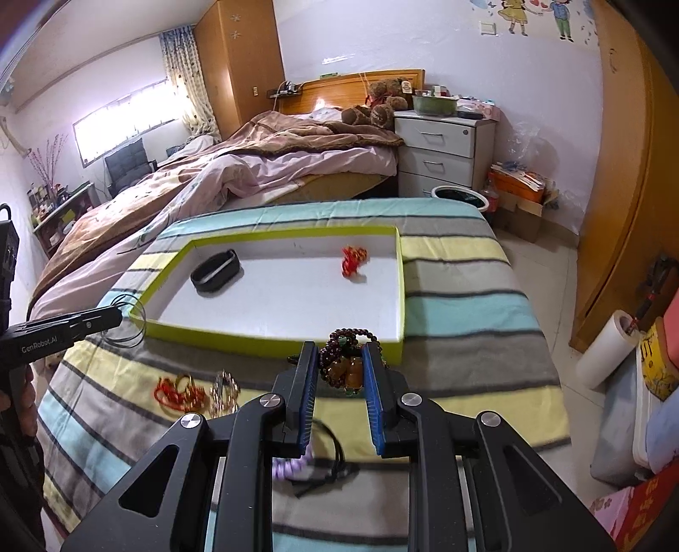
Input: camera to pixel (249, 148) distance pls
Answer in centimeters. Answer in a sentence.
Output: In this image, the depth of pixel (249, 148) is roughly 84.7 cm.
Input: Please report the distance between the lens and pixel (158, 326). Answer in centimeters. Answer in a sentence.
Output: Pixel (158, 326) has a depth from the camera of 20.8 cm.
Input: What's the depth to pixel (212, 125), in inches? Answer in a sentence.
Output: The camera sees pixel (212, 125) at a depth of 85.4 in.
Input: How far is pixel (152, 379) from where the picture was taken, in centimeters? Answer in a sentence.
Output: Pixel (152, 379) lies at roughly 19.3 cm from the camera.
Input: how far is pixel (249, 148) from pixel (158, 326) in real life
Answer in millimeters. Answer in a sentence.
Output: Pixel (158, 326) and pixel (249, 148) are 858 mm apart.
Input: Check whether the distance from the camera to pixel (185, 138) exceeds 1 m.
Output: yep
